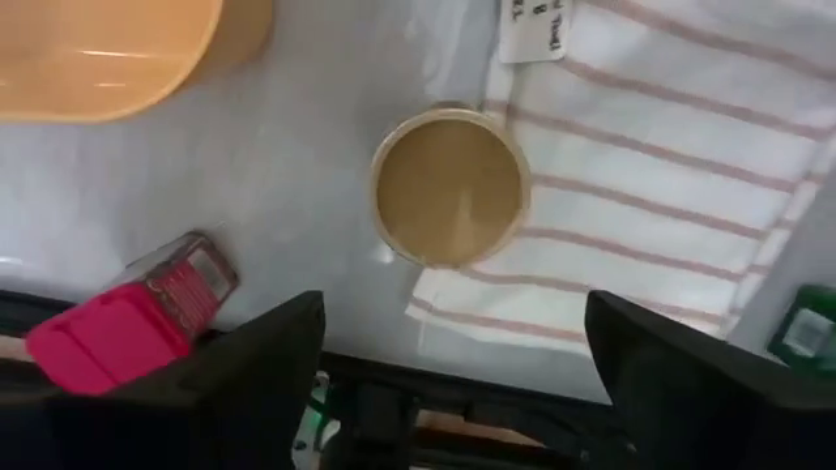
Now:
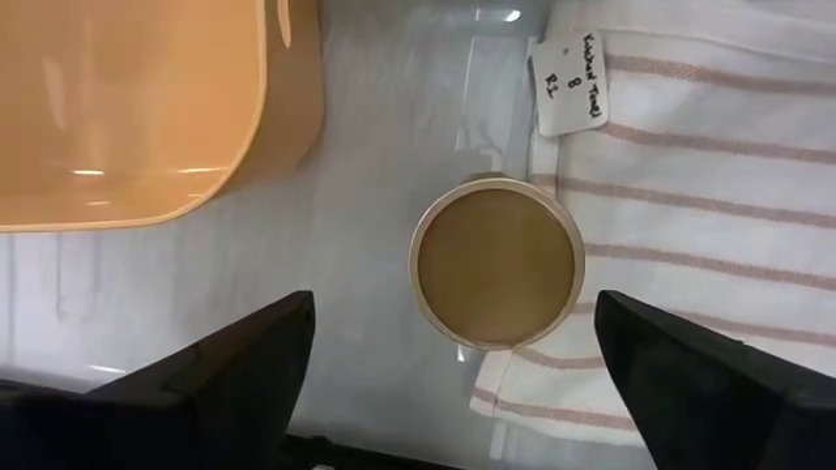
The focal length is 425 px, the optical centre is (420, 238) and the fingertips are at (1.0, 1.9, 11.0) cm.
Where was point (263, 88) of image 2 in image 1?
out of view
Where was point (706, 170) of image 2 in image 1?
[643, 114]
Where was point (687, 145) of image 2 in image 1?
[633, 88]
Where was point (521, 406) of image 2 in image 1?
[452, 314]
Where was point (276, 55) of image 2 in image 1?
out of view
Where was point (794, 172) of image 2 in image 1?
[716, 125]
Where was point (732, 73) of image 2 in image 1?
[687, 23]
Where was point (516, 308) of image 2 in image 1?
[464, 234]
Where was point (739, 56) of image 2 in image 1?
[697, 9]
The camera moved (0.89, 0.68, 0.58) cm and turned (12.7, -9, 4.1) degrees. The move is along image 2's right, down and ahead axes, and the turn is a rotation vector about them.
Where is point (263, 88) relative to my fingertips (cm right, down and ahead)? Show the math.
In image 1: out of view, so can't triangulate
Estimated depth ≈ 12.6 cm
Right of the camera = (x − centre x) × depth / focal length = (263 − 420) × 12.6 / 425 = -4.7 cm
Down from the camera = (y − centre y) × depth / focal length = (88 − 238) × 12.6 / 425 = -4.4 cm
From the fingertips = (right, down, depth) − fingertips = (-4.7, -4.4, 12.6) − (1.0, 1.9, 11.0) = (-5.7, -6.3, 1.6) cm
Between the fingers? no
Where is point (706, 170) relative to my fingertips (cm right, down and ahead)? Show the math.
In image 1: (643, 114)
Lens distortion: small, but the parallax is too slight for a reliable depth
Estimated depth ≈ 22.1 cm
Right of the camera = (x − centre x) × depth / focal length = (706 − 420) × 22.1 / 425 = 14.9 cm
Down from the camera = (y − centre y) × depth / focal length = (170 − 238) × 22.1 / 425 = -3.5 cm
From the fingertips = (right, down, depth) − fingertips = (14.9, -3.5, 22.1) − (1.0, 1.9, 11.0) = (13.9, -5.4, 11.1) cm
Between the fingers? no
